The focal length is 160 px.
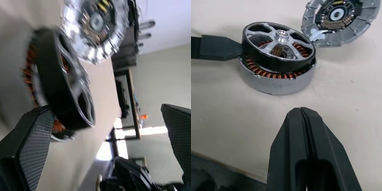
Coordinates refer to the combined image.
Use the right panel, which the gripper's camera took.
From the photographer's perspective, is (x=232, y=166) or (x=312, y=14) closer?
(x=232, y=166)

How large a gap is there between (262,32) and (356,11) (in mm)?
108

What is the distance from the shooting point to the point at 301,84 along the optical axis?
0.592ft

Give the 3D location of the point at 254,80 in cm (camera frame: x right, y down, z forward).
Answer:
(-3.5, -1.7, 17.2)

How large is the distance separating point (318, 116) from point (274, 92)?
0.102 m

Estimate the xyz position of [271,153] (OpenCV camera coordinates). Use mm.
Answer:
(-6, 24, 64)

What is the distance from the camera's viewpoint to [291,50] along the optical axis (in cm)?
17.9

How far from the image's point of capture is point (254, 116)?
0.529ft

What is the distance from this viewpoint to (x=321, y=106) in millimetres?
174

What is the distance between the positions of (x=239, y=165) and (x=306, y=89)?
0.355ft

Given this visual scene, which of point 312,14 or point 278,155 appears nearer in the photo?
point 278,155

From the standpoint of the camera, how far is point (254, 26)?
18.9 centimetres

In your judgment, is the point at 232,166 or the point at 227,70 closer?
the point at 232,166

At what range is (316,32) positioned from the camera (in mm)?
192

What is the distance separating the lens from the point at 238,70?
19.8 centimetres

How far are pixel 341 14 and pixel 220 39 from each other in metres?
0.143

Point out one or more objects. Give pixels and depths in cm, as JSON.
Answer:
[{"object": "spoked rotor", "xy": [277, 44], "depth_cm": 17.9}, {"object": "motor housing", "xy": [275, 79], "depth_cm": 16.4}, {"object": "lid", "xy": [341, 17], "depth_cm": 18.3}]

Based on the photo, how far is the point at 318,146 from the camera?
0.205 ft
